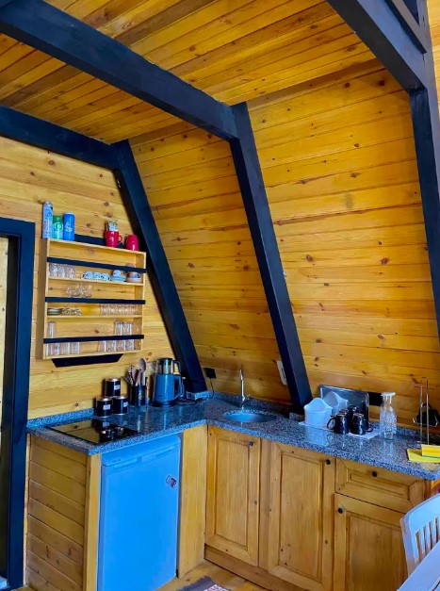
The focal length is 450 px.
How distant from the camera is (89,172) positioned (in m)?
2.85

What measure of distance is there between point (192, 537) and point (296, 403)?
1012 millimetres

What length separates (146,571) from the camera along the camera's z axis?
7.93 ft

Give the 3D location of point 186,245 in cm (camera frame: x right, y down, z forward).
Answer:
(-23, -33, 303)

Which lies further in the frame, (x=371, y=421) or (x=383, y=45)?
(x=371, y=421)

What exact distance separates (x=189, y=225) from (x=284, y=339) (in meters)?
0.95

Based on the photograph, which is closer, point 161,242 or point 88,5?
point 88,5

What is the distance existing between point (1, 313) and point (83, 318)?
46cm

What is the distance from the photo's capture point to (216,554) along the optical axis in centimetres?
275

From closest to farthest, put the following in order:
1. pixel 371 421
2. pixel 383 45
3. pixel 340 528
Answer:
1. pixel 383 45
2. pixel 340 528
3. pixel 371 421

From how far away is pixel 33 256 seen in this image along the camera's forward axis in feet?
8.27

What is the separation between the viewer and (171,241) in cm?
310

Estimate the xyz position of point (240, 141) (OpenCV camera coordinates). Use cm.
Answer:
(10, -76, 223)

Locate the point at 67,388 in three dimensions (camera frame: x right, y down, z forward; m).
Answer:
(-0.93, 0.57, 2.75)

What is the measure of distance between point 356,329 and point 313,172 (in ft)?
2.93

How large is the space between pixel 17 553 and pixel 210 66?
2.64m

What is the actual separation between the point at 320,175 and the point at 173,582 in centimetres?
237

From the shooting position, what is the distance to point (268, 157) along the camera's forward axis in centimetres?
233

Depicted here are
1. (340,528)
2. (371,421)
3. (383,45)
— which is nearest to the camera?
(383,45)

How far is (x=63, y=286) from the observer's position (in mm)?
2727

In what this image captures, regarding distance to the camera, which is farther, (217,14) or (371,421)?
(371,421)

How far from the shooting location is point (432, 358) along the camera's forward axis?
2.33m

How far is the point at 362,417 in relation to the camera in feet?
8.36
